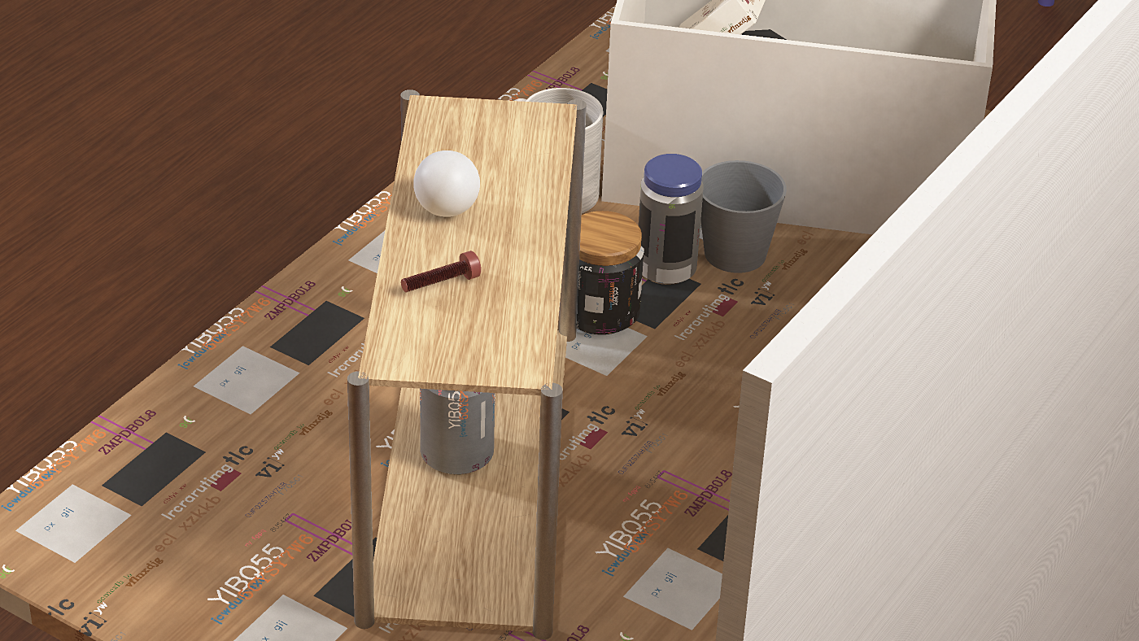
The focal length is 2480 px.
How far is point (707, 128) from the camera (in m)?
2.535
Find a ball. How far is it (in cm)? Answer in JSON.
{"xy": [447, 183], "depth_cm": 208.5}
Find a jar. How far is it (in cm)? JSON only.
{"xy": [608, 272], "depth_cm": 238.5}
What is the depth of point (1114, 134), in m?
1.927
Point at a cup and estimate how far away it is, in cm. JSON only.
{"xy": [739, 213], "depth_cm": 246.2}
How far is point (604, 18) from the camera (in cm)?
289.6
